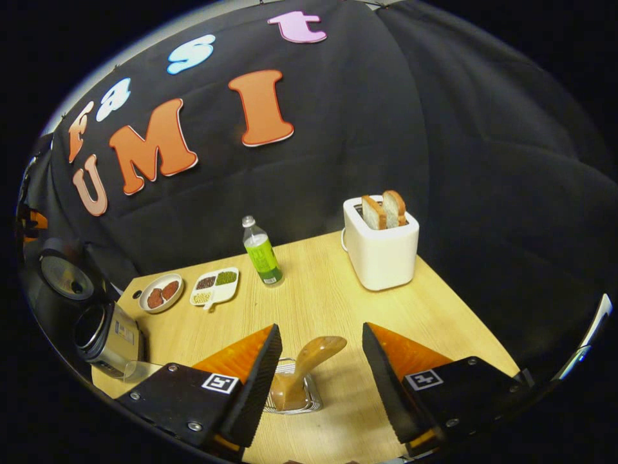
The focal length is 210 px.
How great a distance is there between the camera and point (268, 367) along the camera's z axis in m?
0.097

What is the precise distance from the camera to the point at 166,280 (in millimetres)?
643

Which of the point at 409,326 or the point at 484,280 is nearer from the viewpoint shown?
the point at 409,326

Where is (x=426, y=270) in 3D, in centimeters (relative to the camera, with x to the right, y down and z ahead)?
(28.3, 10.6, 43.5)

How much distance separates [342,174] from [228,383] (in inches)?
26.97

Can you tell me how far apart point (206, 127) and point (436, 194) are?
2.808 ft

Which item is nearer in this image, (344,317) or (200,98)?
(344,317)

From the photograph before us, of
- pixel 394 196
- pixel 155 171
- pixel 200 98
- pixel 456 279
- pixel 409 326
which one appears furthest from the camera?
pixel 456 279

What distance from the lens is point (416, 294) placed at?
15.02 inches

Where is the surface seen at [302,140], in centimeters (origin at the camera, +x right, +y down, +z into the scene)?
(-2.4, -32.8, 59.6)

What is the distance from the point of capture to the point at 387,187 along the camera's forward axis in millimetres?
700

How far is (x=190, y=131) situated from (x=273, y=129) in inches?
10.97

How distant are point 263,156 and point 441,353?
0.723m

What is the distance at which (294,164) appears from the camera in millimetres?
631

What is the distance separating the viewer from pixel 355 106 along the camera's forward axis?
550 millimetres

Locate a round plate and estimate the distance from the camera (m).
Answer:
(161,293), 0.573 m

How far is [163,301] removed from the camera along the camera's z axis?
531 mm

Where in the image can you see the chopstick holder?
(293,390)

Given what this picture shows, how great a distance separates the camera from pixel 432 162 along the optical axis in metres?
0.634
